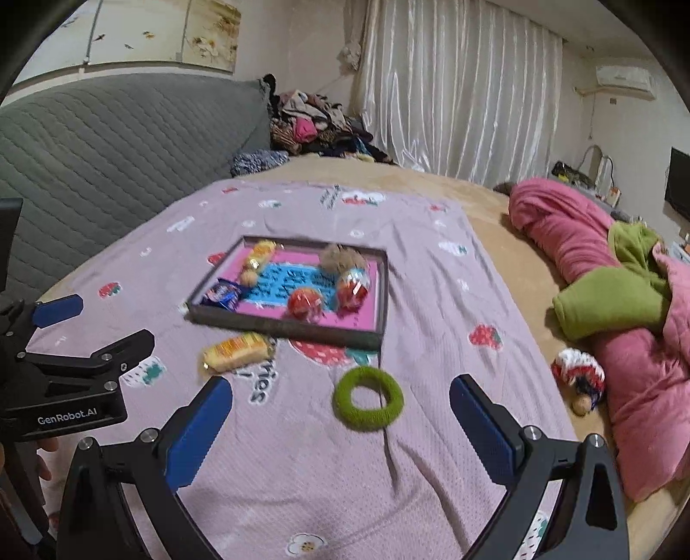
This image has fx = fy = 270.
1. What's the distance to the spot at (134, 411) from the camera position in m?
It's roughly 0.227 metres from the lens.
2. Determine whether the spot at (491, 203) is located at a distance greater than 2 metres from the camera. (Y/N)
N
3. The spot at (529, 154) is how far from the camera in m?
2.018 metres or so.
